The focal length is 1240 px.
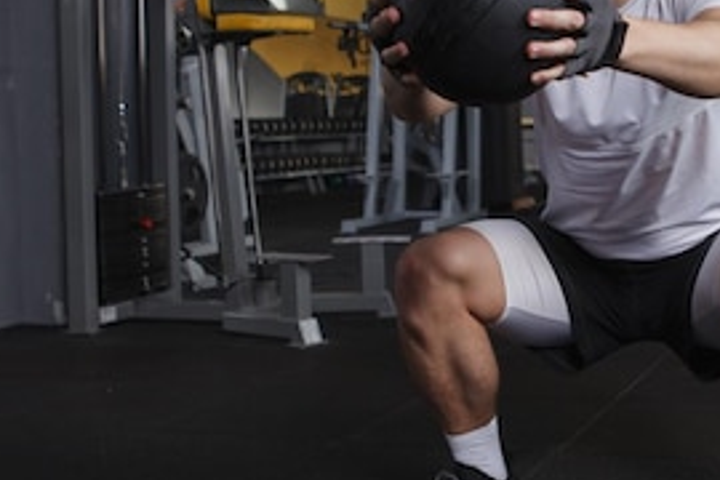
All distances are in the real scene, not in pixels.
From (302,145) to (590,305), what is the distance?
26.9 feet

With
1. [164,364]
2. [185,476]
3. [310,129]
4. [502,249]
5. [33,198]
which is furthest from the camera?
[310,129]

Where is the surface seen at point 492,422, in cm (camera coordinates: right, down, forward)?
(17, 24, 165)

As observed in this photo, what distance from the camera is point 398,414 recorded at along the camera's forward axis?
233 cm

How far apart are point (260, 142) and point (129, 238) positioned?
17.8 feet

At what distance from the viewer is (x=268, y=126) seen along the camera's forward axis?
9155 millimetres

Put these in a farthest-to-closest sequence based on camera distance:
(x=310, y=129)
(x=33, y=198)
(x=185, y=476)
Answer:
(x=310, y=129) → (x=33, y=198) → (x=185, y=476)

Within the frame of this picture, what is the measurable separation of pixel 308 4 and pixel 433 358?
34.1 ft

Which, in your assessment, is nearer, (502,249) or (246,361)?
(502,249)

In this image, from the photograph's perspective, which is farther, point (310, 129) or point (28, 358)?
point (310, 129)

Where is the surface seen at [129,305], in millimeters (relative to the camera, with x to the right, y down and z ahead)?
(-633, 175, 3616)

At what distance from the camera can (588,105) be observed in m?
1.53

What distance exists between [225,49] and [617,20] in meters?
2.61

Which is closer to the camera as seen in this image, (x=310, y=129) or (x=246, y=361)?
(x=246, y=361)

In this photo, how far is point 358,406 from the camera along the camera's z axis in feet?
7.92

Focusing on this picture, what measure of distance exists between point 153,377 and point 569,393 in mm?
913

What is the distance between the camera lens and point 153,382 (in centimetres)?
273

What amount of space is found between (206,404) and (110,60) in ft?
4.44

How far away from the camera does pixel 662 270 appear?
60.5 inches

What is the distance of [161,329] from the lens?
3.45 m

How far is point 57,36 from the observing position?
353 cm

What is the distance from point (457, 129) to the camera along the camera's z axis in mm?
6480

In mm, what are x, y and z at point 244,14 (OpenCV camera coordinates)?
(-324, -633, 3512)
